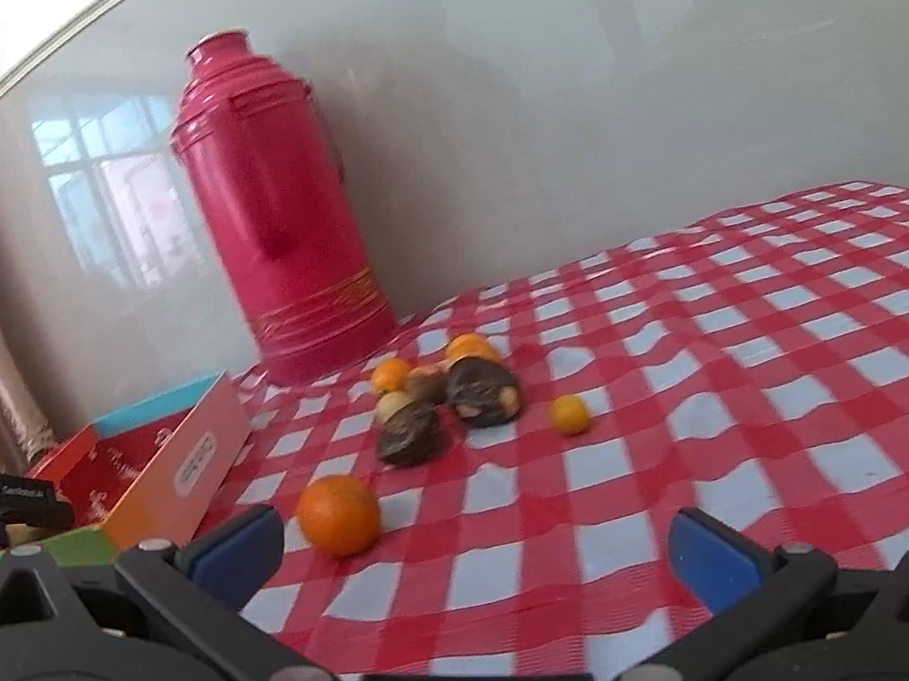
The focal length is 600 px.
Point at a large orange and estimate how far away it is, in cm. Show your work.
Position in the image: (339, 515)
Edge pixels: (320, 478), (358, 552)
Apparent size = √((358 - 320)² + (552 - 478)²) = 83 px
True size ≈ 3.9 cm
Depth = focal length · true size / apparent size = 600 · 3.9 / 83 = 28.2 cm
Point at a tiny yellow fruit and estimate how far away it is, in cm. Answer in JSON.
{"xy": [570, 414], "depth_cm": 30.1}
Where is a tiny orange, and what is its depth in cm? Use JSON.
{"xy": [388, 374], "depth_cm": 42.3}
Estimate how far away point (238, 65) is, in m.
0.469
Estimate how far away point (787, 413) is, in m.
0.249
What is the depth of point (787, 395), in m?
0.261
